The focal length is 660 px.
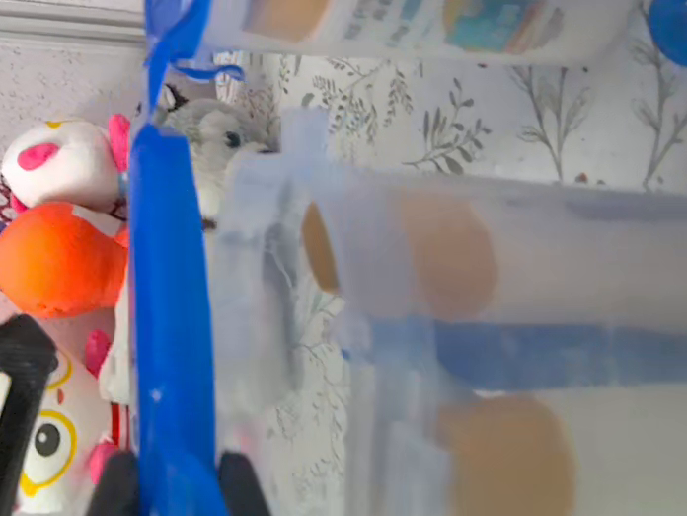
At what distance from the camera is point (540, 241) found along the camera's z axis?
132 millimetres

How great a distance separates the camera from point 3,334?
19.4 cm

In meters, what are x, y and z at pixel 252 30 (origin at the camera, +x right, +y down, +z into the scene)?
(-0.025, -0.058, 0.177)

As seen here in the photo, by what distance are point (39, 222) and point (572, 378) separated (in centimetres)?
54.4

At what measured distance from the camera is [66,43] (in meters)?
0.742

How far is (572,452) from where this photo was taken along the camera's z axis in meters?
0.113

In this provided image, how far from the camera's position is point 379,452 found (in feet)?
0.307

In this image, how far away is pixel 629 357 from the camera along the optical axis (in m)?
0.127

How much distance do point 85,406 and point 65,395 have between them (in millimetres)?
18

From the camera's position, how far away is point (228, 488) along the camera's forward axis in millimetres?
90

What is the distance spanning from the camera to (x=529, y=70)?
27.3 centimetres

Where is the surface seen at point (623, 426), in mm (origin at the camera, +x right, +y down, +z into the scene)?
(40, 22, 120)

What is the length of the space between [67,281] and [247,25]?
46.2 centimetres

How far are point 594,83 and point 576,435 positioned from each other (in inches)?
6.36

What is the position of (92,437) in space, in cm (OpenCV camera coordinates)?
(-20.5, 13.6, 54.0)

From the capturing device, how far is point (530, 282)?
0.125 metres

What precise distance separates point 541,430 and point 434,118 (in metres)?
0.235
